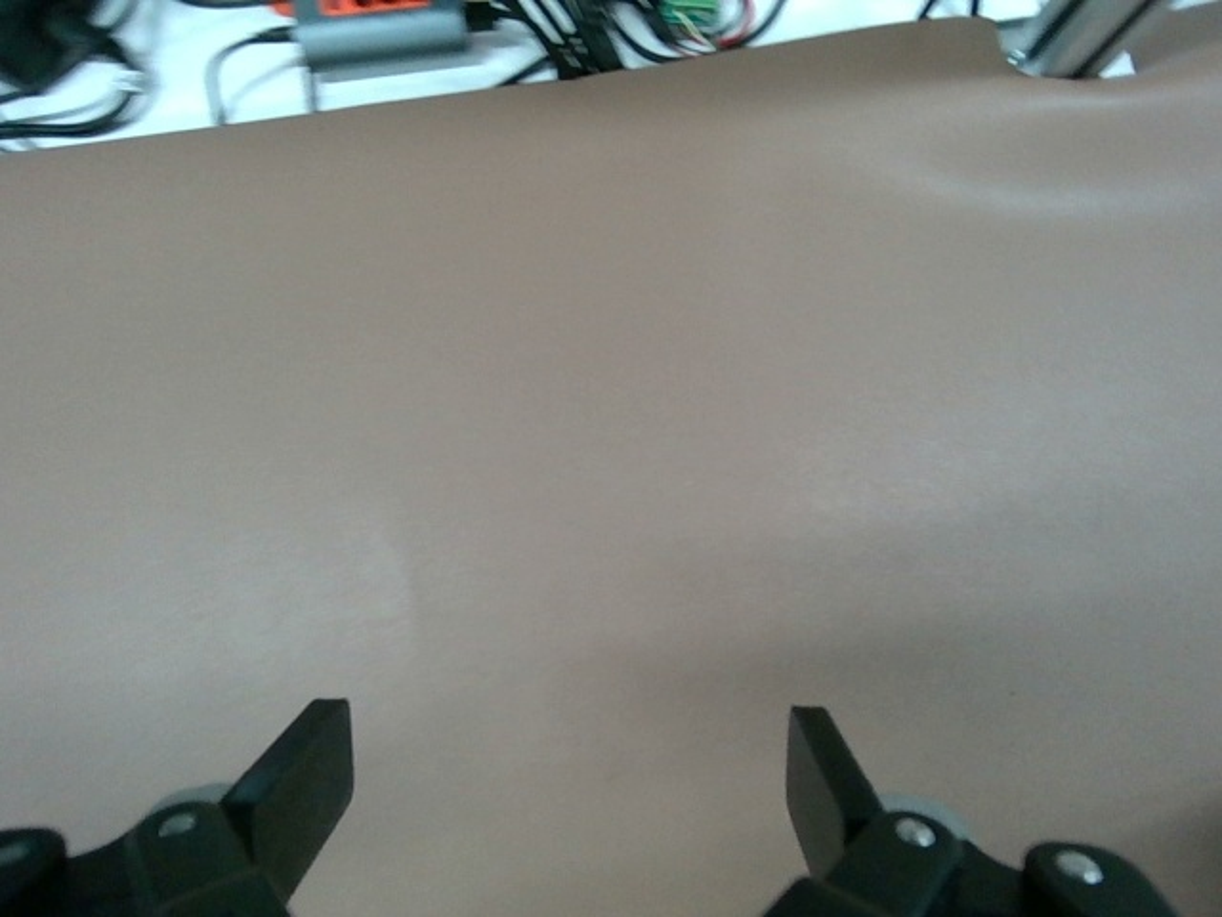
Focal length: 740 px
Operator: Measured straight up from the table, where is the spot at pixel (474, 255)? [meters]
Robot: approx. 0.000 m
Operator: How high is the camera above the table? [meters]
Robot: approx. 0.387 m
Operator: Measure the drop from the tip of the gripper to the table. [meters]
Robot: approx. 0.215 m
